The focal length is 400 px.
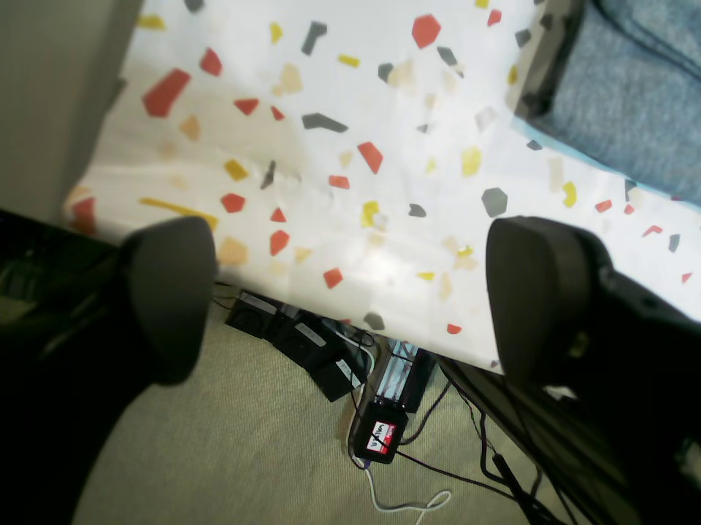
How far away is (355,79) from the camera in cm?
17.3

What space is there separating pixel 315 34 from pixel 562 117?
0.120m

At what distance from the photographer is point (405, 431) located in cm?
108.1

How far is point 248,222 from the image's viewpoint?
16.5 centimetres

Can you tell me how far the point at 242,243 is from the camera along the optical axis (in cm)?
16.1

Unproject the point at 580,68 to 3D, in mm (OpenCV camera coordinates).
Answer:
(107, -91, 183)

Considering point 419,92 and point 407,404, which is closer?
point 419,92

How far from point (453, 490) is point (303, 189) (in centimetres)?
121.4

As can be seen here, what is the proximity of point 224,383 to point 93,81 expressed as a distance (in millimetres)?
912

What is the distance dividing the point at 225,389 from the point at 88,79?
3.014 ft

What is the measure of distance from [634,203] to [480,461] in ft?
3.614

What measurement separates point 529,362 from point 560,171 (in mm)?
153

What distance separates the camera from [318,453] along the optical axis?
3.382 feet

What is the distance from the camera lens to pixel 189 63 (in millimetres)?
155

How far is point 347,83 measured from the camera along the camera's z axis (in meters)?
0.173

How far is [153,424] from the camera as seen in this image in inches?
37.71

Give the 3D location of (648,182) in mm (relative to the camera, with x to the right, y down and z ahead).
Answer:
(157, -42, 206)

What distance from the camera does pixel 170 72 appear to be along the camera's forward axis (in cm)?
15.3

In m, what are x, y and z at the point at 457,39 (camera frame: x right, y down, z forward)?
(0.048, -0.101, 0.178)

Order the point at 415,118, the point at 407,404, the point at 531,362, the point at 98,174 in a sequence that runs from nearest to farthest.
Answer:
the point at 531,362 < the point at 98,174 < the point at 415,118 < the point at 407,404

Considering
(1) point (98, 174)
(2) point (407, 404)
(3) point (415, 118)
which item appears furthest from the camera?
(2) point (407, 404)

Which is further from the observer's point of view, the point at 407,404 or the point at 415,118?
the point at 407,404

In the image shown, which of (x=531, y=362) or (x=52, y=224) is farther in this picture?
(x=52, y=224)
